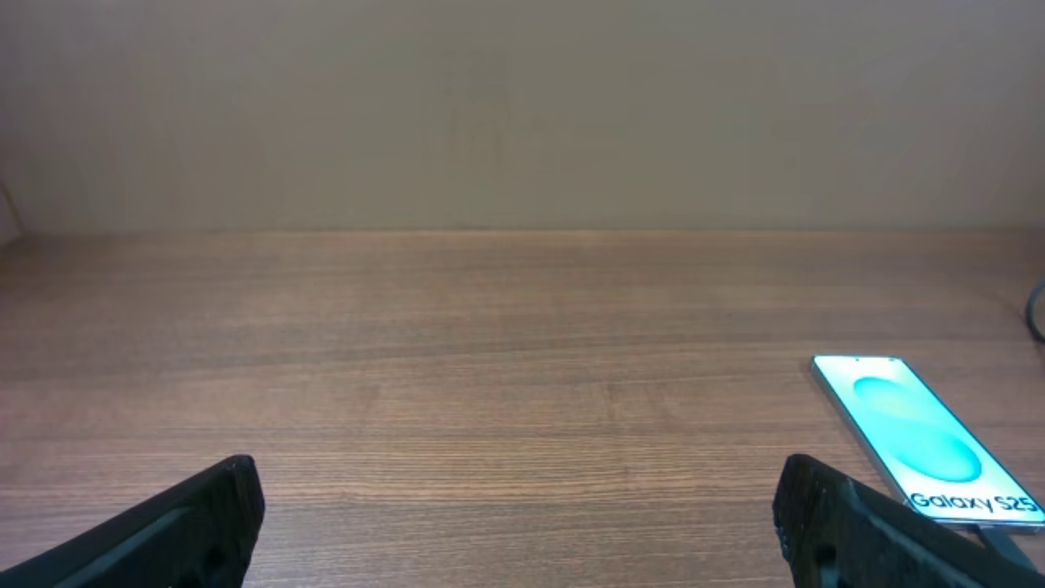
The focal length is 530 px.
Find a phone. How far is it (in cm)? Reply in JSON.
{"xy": [938, 464], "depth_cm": 31.3}
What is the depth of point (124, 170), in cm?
58.8
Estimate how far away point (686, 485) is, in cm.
30.8
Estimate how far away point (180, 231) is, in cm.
62.6
